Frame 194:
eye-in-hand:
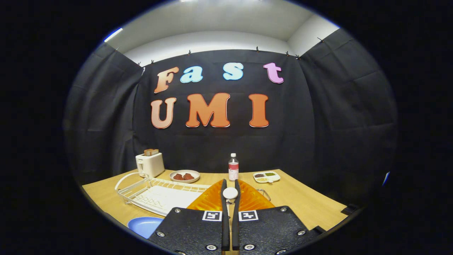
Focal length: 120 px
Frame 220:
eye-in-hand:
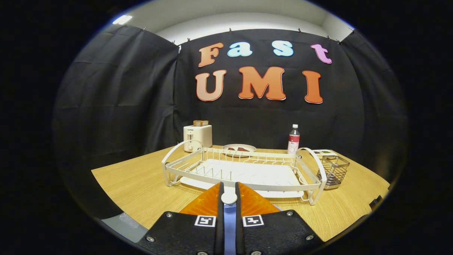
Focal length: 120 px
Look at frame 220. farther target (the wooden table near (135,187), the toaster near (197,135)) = The toaster.
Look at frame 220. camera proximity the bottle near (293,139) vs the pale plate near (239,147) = The bottle.
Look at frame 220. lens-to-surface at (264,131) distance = 86 centimeters.
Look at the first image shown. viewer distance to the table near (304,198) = 31 centimeters.
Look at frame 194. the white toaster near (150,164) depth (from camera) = 55 centimeters.
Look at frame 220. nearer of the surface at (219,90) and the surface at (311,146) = The surface at (311,146).
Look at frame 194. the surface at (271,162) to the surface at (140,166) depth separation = 34 centimeters.
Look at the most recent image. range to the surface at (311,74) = 70 centimeters.
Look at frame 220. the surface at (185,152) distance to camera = 69 centimeters.
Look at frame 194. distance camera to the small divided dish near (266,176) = 63 centimeters.
